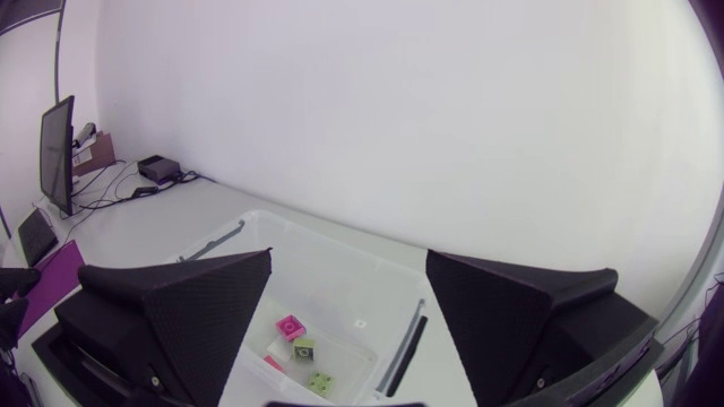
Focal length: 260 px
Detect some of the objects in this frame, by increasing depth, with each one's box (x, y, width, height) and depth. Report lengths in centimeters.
- green toy block: [307, 371, 27, 27], 27.3 cm
- green toy block: [292, 338, 22, 24], 31.3 cm
- clear plastic bin: [176, 210, 249, 196], 33.1 cm
- pink toy block: [276, 314, 29, 27], 34.0 cm
- black power adapter box: [138, 155, 43, 30], 78.2 cm

